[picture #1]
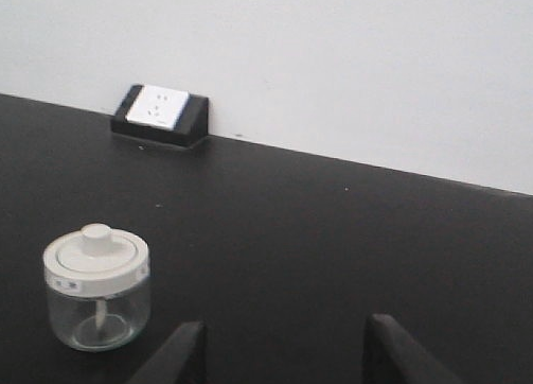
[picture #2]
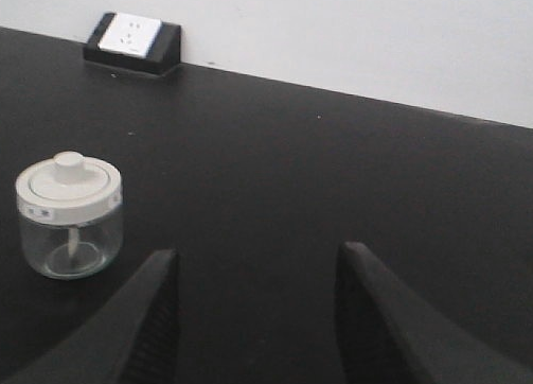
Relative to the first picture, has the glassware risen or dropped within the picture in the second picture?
risen
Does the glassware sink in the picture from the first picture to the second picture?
no
